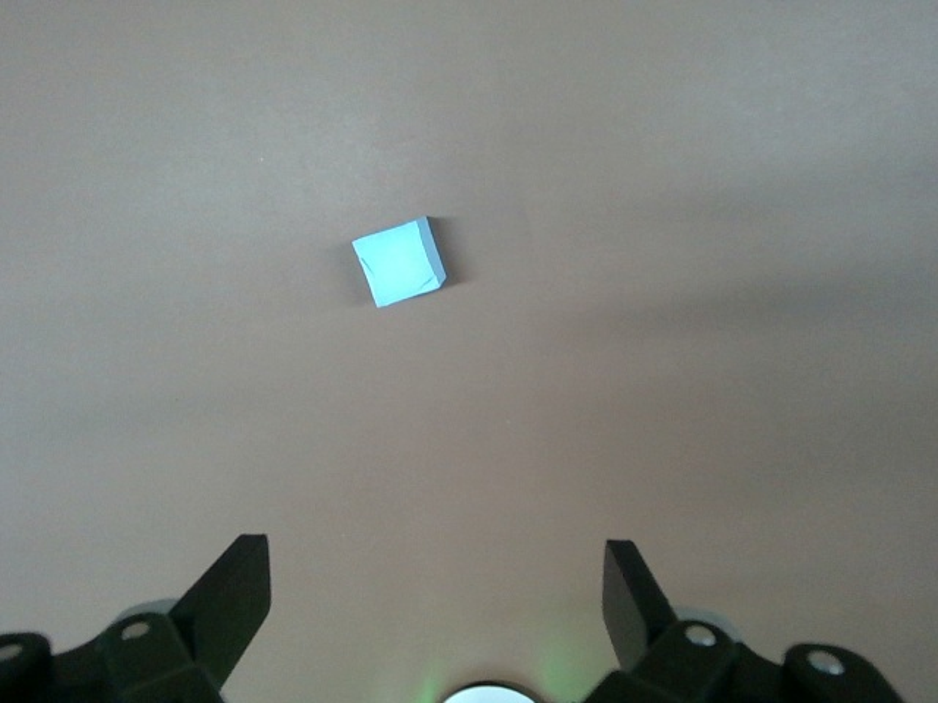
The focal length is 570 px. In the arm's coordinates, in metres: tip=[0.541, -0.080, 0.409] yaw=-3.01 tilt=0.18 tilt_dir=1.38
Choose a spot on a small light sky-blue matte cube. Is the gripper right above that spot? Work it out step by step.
Small light sky-blue matte cube: at (399, 257)
Where the gripper would land: (485, 318)
Error right in the image ≈ -0.070 m
Error up in the image ≈ 0.064 m
Image right, in the arm's axes = (cos(yaw), sin(yaw)) = (cos(-3.01), sin(-3.01)) = (-0.991, -0.131)
Image up, in the arm's axes = (-sin(yaw), cos(yaw)) = (0.131, -0.991)
Move = error right * image right + error up * image up = -0.070 * (-0.991, -0.131) + 0.064 * (0.131, -0.991) = (0.078, -0.054) m
New position = tip + move = (0.541, -0.080) + (0.078, -0.054) = (0.619, -0.134) m
Distance to move = sqrt(0.078^2 + (-0.054)^2) = 0.095 m
Lined up (within 0.02 m)? 0.095 >= 0.02, so no
